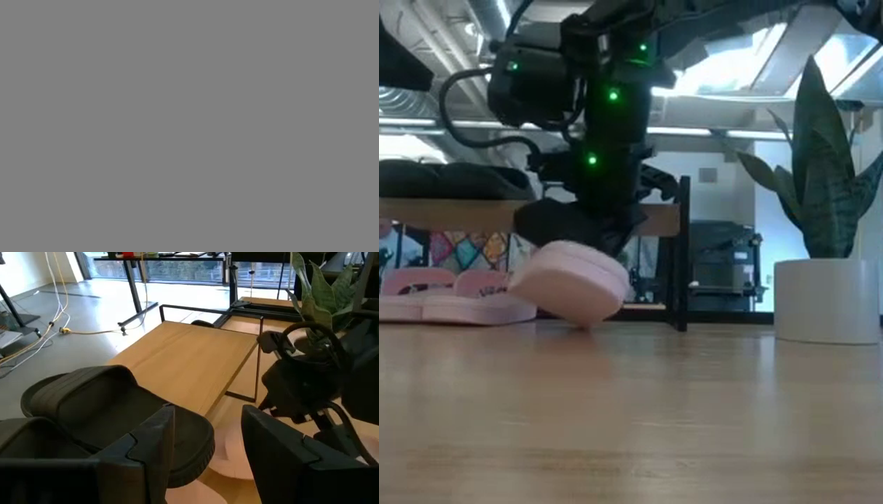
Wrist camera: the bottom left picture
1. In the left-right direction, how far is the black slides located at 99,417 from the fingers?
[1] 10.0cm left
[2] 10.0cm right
[1] 10.0cm left
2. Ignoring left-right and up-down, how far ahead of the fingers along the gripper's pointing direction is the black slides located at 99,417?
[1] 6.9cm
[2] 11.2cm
[2] 11.2cm
